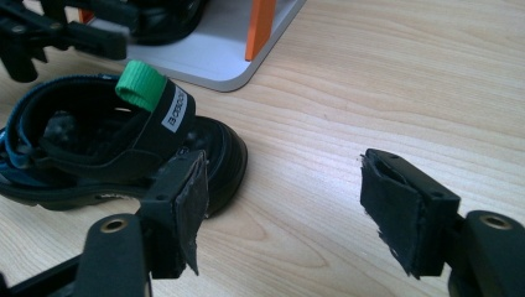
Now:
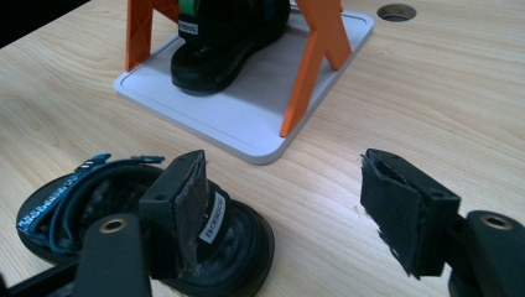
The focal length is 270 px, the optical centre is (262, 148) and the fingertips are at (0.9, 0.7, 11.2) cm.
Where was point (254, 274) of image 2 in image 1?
[230, 173]
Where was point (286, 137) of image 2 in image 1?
[251, 62]
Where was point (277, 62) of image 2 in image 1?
out of view
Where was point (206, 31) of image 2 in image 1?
out of view
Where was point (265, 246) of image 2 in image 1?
[237, 150]
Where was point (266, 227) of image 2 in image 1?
[238, 137]
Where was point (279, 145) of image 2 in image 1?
[244, 69]
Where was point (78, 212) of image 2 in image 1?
[35, 124]
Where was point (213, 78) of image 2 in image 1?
[178, 22]
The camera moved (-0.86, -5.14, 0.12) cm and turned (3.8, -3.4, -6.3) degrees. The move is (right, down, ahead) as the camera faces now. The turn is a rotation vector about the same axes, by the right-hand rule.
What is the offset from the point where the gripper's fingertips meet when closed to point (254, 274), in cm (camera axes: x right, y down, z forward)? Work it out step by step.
In image 1: (230, 173)
Lens distortion: small
With the camera's turn undone = (230, 173) rotated by (-3.8, 3.4, 6.3) degrees = (242, 188)
Parallax in y = 188 − 274 = -86 px
Pixels from centre = 188 − 148 = 40 px
Depth = (focal length × move down − pixels from centre × move ahead) / parallax = (270 × (-5.14) − 40 × 0.12) / (-86) = (-1387.8 − 4.8) / (-86) = -1392.6 / (-86) = 16.2 cm
Right of the camera = (x − centre x) × depth / focal length = (254 − 262) × 16.2 / 270 = -0.5 cm
Down from the camera = (y − centre y) × depth / focal length = (274 − 148) × 16.2 / 270 = 7.6 cm
Offset = (right, down, depth) − fingertips = (-0.5, 7.6, 16.2) − (0.9, 0.7, 11.2) = (-1.4, 6.9, 5.0) cm
Between the fingers? no
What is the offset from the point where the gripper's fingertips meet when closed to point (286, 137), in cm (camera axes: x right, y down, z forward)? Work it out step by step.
In image 1: (251, 62)
Lens distortion: small
With the camera's turn undone = (251, 62) rotated by (-3.8, 3.4, 6.3) degrees = (275, 81)
Parallax in y = 81 − 137 = -56 px
Pixels from centre = 81 − 148 = -67 px
Depth = (focal length × move down − pixels from centre × move ahead) / parallax = (270 × (-5.14) − (-67) × 0.12) / (-56) = (-1387.8 − (-8.04)) / (-56) = -1379.76 / (-56) = 24.6 cm
Right of the camera = (x − centre x) × depth / focal length = (286 − 262) × 24.6 / 270 = 2.2 cm
Down from the camera = (y − centre y) × depth / focal length = (137 − 148) × 24.6 / 270 = -1.0 cm
Offset = (right, down, depth) − fingertips = (2.2, -1.0, 24.6) − (0.9, 0.7, 11.2) = (1.3, -1.7, 13.4) cm
Between the fingers? no
